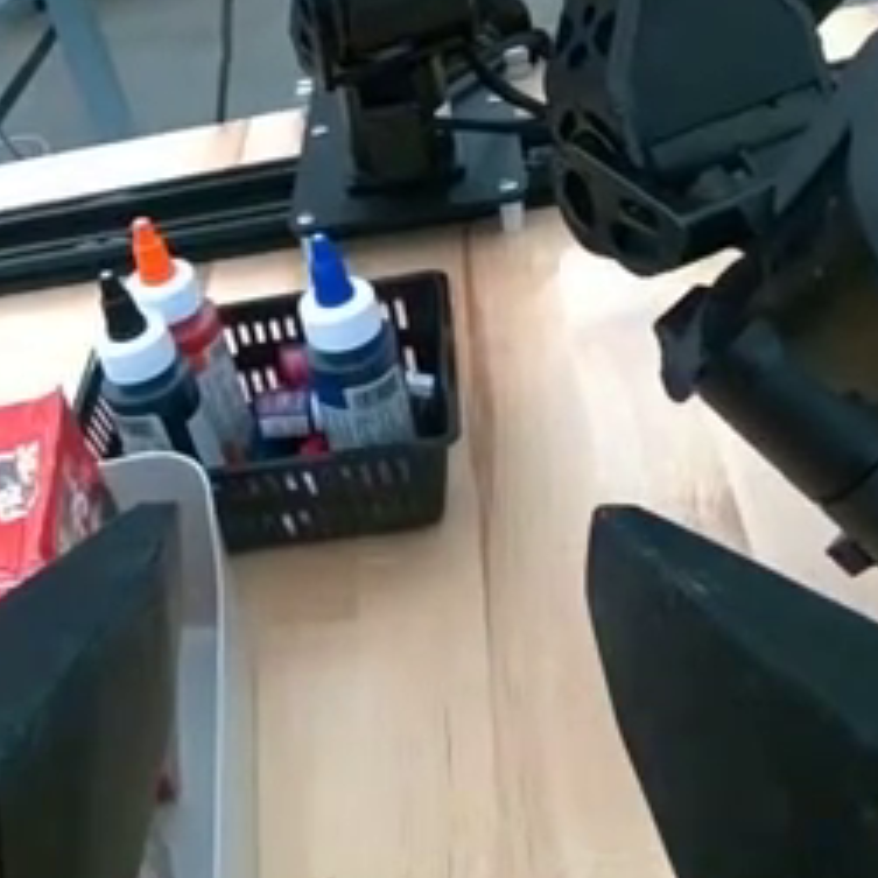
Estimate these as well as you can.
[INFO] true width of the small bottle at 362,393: 3.1 centimeters.
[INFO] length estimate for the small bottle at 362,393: 7.5 centimeters.
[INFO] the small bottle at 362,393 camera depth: 40.5 centimeters.
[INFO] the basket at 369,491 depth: 42.0 centimeters.
